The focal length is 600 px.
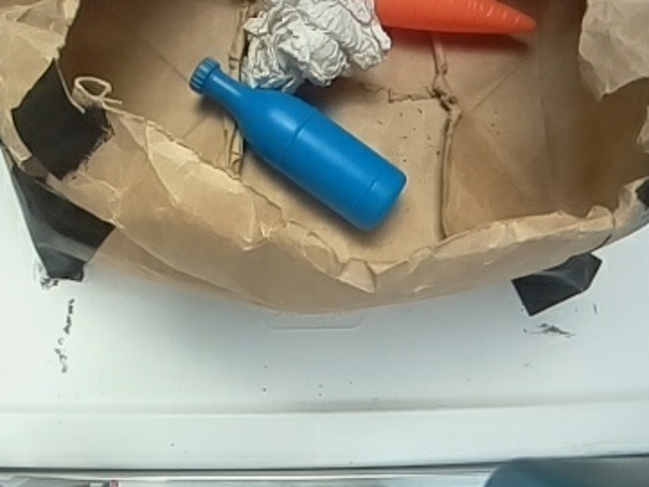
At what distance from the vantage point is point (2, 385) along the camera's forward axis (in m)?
0.262

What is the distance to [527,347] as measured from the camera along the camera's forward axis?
302mm

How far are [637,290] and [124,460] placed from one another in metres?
0.269

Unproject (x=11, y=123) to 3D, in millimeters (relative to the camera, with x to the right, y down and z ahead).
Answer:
(-96, -39, 176)

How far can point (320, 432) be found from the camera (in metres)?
0.278

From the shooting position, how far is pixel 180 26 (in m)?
0.309

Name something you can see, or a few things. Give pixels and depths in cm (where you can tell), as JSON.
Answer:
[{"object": "blue plastic bottle", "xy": [301, 146], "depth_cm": 28.2}, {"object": "white tray", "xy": [315, 390], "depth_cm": 28.3}, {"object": "crumpled white paper ball", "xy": [315, 29], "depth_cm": 27.4}, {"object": "crumpled brown paper bag", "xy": [283, 257]}]

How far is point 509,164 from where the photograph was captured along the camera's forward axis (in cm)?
31.6

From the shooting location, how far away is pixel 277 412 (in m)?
0.278

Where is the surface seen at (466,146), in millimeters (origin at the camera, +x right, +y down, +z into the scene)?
(71, -49, 317)

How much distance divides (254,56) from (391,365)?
163 mm

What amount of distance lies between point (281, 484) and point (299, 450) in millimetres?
19

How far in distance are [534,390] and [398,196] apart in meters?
0.117

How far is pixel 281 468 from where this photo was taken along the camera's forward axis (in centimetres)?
27.3

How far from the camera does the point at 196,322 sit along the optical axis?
28.1 cm
